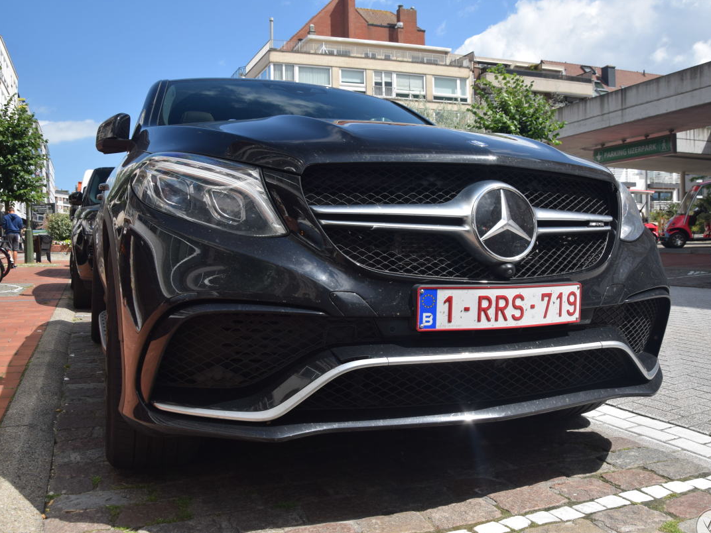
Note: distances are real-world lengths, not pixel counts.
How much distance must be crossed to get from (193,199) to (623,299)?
146 cm

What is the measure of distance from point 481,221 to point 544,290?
30 centimetres

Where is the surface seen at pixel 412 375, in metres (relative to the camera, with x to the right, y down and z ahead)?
(0.17, 0.33, 2.16)

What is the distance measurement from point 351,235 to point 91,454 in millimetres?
1438

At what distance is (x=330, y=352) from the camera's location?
2.00 m

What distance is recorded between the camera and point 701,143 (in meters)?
26.8

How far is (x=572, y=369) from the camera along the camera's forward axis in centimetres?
242

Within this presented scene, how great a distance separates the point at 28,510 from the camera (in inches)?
87.0

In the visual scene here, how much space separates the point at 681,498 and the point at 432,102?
2252 inches

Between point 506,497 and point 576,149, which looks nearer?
point 506,497

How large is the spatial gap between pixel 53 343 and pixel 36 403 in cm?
173

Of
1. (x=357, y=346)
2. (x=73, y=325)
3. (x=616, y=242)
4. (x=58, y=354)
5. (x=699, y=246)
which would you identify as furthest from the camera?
(x=699, y=246)

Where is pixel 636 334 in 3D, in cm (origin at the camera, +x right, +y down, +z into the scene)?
(103, 25, 262)

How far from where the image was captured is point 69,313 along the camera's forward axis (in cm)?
708

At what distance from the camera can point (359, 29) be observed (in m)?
67.1

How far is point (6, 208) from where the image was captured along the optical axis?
21.0m

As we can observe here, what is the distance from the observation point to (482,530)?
2.09m

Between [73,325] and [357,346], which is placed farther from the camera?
[73,325]

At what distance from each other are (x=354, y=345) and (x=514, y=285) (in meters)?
0.54

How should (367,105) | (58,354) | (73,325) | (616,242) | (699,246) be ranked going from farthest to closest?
(699,246) → (73,325) → (58,354) → (367,105) → (616,242)

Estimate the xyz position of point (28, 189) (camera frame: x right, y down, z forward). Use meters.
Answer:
(-9.13, -2.16, 20.32)

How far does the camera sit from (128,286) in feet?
6.93

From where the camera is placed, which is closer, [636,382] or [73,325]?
[636,382]
